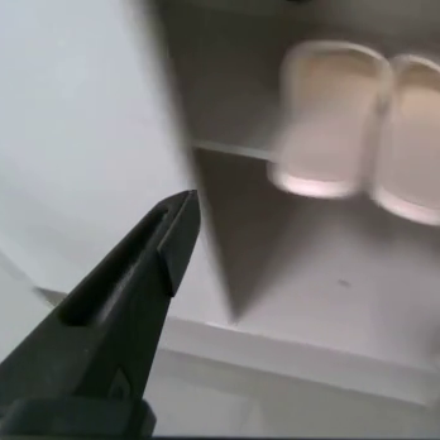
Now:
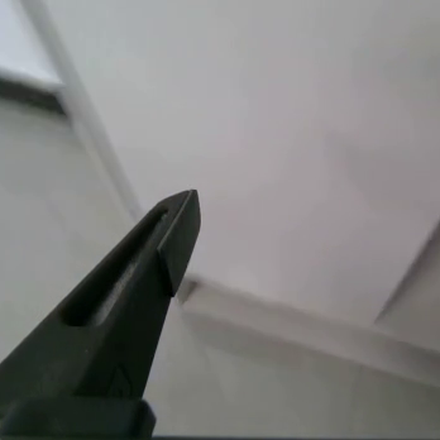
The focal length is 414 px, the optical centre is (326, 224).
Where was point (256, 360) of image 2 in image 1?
hidden
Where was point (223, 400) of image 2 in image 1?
hidden
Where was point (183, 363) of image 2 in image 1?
hidden
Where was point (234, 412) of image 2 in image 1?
hidden
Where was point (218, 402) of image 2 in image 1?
hidden
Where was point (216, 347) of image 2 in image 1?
hidden
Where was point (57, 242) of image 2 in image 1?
out of view
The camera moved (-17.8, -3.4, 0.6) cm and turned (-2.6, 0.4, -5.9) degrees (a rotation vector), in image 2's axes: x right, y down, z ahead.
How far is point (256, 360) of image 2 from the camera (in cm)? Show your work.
In image 1: hidden, so can't triangulate
Depth ≈ 54.8 cm
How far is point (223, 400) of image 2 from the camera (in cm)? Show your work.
In image 1: hidden, so can't triangulate
Depth ≈ 53.0 cm
